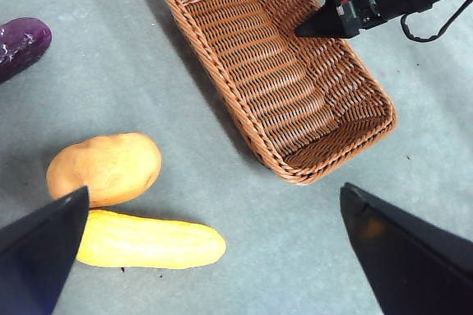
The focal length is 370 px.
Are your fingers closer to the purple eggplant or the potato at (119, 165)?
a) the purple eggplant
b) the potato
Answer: b
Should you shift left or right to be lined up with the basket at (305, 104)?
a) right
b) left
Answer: a
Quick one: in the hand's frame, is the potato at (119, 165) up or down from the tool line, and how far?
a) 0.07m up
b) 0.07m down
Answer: b
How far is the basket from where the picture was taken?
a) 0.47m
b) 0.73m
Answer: a
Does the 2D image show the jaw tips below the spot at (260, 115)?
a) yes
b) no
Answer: a
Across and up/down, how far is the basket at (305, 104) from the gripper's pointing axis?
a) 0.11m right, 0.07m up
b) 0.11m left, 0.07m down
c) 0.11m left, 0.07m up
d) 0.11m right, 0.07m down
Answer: d
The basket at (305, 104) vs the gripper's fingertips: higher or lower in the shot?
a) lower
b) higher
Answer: b
